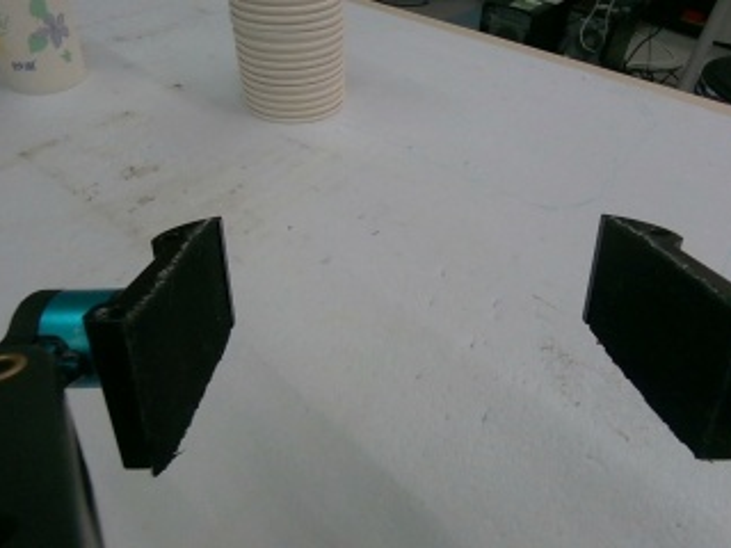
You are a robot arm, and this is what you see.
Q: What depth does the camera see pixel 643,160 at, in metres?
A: ~0.302 metres
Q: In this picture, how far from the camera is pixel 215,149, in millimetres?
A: ~304 millimetres
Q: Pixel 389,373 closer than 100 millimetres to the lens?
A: No
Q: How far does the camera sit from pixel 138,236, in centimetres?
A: ~24.4 centimetres
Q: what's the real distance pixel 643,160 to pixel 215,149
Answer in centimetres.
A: ~26.2 centimetres
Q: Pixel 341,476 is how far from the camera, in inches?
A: ~6.4 inches
